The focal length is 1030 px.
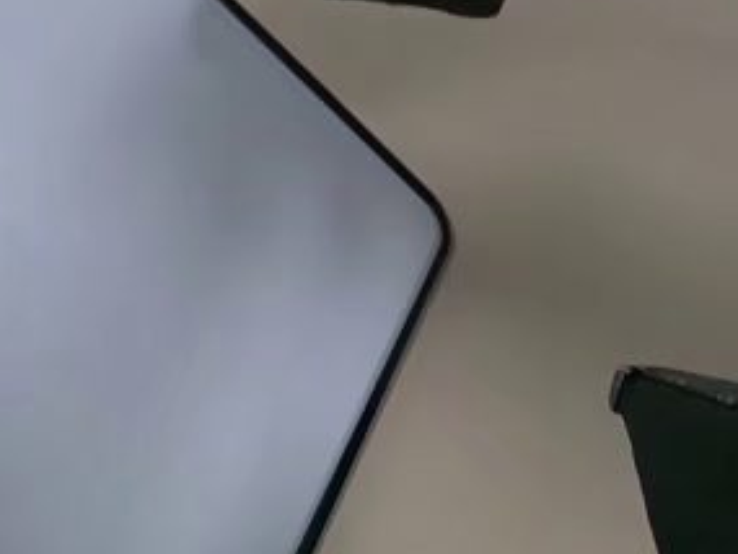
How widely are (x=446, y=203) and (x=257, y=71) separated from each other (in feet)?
0.25

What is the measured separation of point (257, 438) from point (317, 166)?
0.268 ft

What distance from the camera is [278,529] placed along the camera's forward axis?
21.9 cm

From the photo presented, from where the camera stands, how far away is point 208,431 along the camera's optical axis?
0.22 metres

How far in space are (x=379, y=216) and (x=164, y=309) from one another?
3.15 inches

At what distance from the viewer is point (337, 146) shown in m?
0.28

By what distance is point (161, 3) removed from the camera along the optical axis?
0.857 ft

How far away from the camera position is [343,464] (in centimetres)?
24.0

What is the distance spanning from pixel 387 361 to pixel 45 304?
0.09m

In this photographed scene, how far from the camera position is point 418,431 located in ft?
0.85

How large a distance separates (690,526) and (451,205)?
0.23 meters

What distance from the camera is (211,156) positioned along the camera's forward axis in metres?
0.25

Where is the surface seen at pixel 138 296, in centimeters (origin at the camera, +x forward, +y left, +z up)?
(21.9, 5.0, -0.4)

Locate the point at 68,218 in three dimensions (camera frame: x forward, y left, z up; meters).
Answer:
(0.215, 0.065, 0.013)

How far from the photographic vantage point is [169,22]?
260mm

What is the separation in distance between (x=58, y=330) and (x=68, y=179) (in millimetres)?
37

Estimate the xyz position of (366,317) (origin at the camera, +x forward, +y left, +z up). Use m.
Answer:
(0.264, 0.001, -0.010)

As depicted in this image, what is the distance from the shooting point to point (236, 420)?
0.22 m
